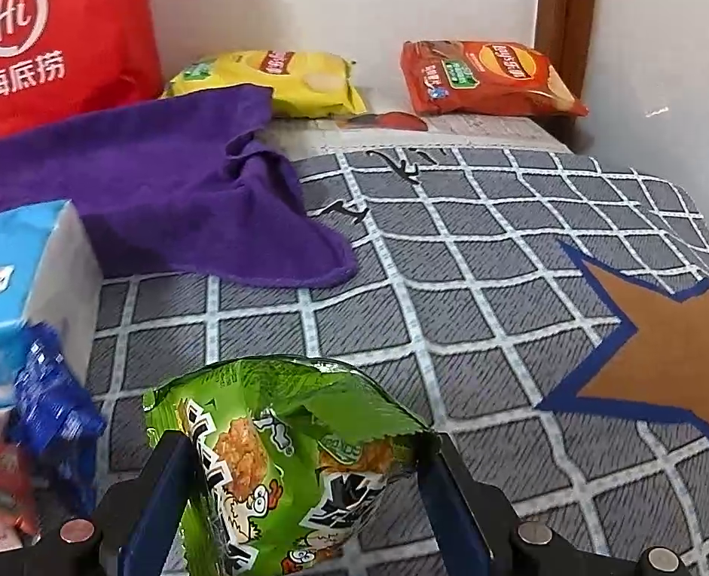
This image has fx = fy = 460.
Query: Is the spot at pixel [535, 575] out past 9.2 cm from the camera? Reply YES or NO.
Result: NO
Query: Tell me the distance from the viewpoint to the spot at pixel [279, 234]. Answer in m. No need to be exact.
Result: 0.22 m
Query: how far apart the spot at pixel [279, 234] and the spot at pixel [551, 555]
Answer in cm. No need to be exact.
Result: 18 cm
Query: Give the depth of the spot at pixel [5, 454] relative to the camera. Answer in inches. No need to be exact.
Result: 5 in
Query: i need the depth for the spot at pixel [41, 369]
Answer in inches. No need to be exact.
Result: 5 in
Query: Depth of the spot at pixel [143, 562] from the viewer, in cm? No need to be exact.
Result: 6 cm
